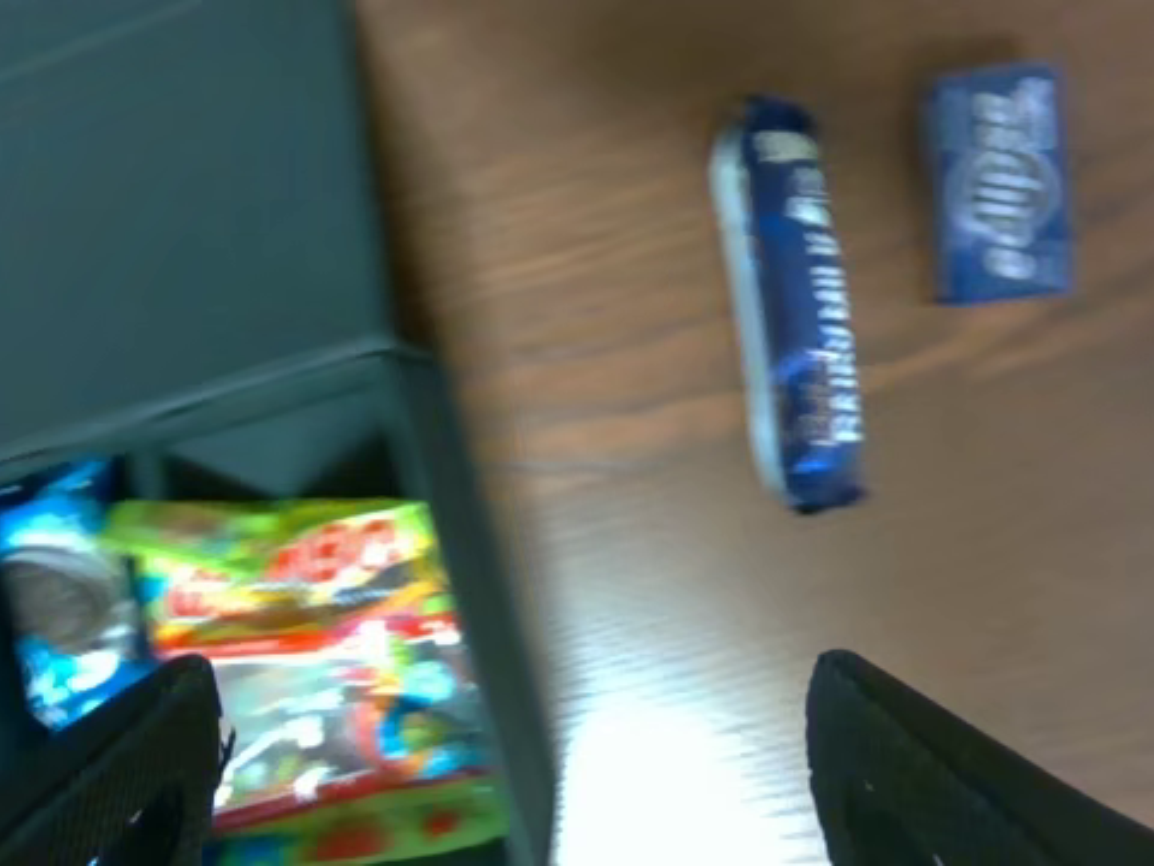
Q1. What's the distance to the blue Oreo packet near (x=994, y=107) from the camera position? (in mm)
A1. 258 millimetres

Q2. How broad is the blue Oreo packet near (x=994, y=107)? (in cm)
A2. 4.1 centimetres

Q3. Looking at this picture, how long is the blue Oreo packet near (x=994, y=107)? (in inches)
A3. 3.0 inches

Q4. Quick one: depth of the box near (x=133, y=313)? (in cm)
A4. 25.7 centimetres

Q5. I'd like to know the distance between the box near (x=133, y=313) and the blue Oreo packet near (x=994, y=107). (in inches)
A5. 11.6 inches

